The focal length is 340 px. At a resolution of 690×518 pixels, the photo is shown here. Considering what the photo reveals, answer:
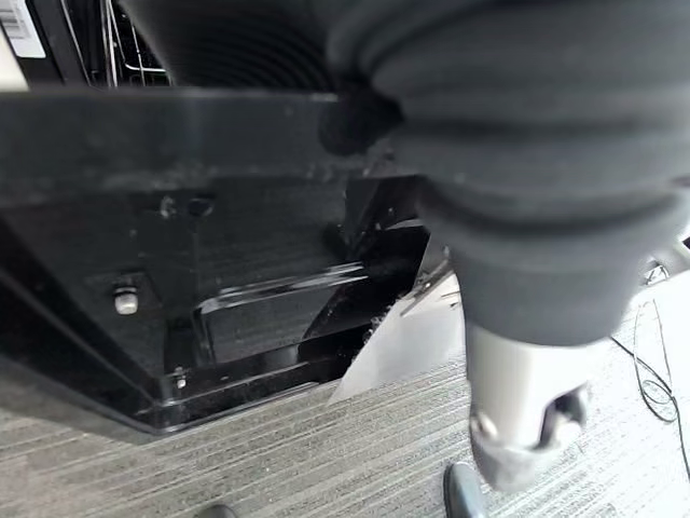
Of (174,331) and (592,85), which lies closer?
(592,85)

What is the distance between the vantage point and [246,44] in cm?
6.6

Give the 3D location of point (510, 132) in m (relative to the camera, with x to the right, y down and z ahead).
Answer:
(0.019, -0.017, 0.039)

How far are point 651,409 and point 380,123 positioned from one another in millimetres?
1196

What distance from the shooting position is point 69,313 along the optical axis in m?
0.140

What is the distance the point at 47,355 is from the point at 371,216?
0.121 m

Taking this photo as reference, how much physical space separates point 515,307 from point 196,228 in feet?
0.256

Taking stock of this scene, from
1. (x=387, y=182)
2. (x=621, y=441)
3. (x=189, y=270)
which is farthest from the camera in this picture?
(x=621, y=441)

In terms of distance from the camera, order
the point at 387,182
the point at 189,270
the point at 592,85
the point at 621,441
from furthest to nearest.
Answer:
the point at 621,441 → the point at 189,270 → the point at 387,182 → the point at 592,85

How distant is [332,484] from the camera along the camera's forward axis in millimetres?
595

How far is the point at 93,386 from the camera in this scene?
143 millimetres

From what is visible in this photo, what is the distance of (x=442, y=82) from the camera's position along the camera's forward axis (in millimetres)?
44

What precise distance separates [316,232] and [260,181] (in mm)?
46

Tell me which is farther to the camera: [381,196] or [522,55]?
[381,196]

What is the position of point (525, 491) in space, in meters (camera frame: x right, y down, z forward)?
(0.365, 0.443, 0.691)

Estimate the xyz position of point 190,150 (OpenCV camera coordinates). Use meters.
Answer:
(-0.026, -0.020, 0.054)

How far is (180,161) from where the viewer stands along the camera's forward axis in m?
0.055

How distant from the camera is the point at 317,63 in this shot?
6.7 centimetres

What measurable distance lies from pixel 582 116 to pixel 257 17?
61 millimetres

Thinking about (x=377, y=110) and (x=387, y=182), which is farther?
(x=387, y=182)

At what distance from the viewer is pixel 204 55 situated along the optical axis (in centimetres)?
7.0

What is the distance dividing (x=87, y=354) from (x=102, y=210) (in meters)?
0.097

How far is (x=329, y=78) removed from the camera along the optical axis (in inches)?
2.52
